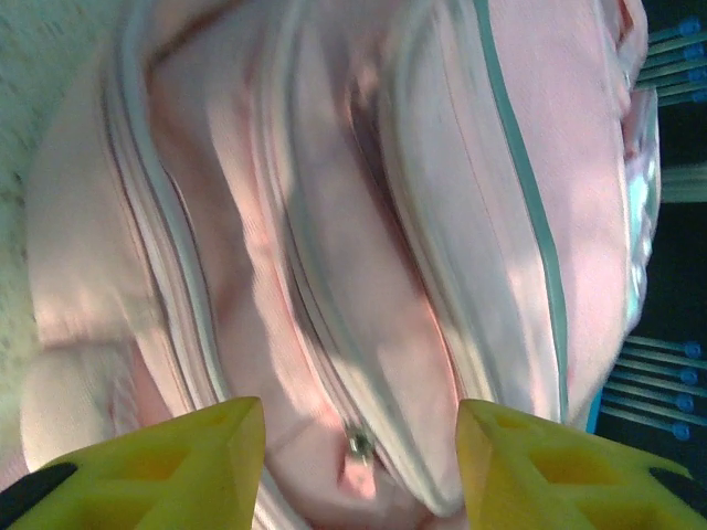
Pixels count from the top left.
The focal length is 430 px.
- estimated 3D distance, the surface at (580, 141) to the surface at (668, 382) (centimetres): 56.5
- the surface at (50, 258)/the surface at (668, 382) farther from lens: surface at (668, 382)
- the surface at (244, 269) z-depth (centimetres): 12.7
